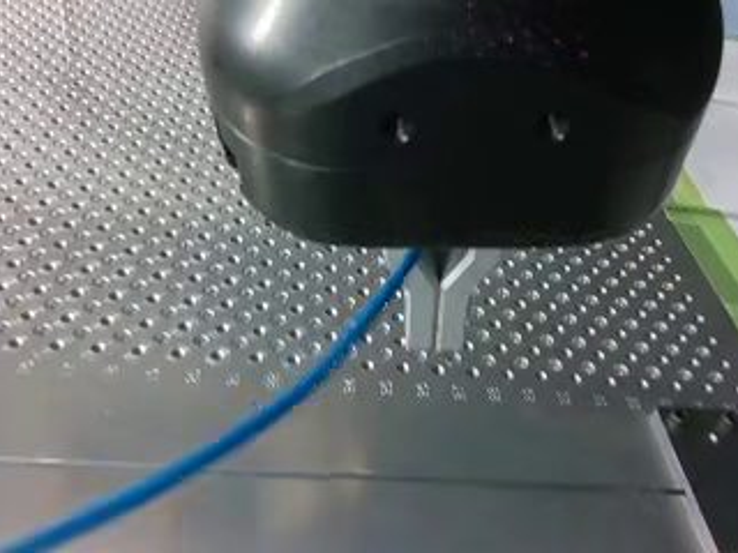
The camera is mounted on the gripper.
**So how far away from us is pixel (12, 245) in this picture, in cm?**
Maybe 41.4 centimetres.

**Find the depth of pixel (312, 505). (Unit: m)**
The depth is 0.311 metres.

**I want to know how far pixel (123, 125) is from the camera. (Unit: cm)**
Roughly 53.1 centimetres from the viewpoint.

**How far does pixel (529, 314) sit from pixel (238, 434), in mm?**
Estimated: 195 millimetres.

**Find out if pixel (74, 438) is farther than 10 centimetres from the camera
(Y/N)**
Y.

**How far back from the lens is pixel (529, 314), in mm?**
The depth is 432 millimetres.

